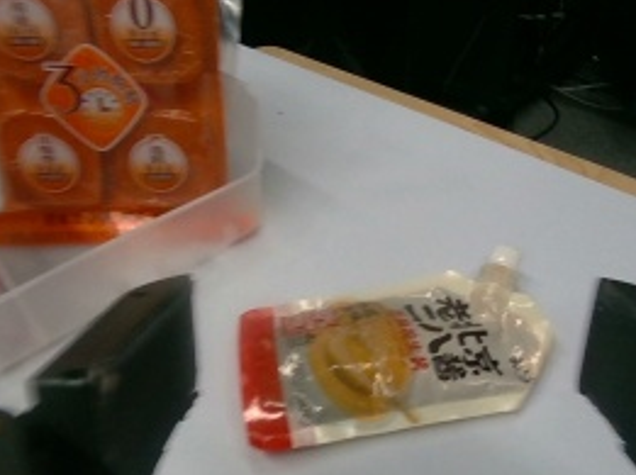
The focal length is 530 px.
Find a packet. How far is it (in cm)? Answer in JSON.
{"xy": [417, 354], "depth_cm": 26.2}
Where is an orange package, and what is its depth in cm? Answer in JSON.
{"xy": [93, 59], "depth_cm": 31.0}
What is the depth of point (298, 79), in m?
0.54
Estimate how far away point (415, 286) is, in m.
0.32
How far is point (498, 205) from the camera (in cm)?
37.5
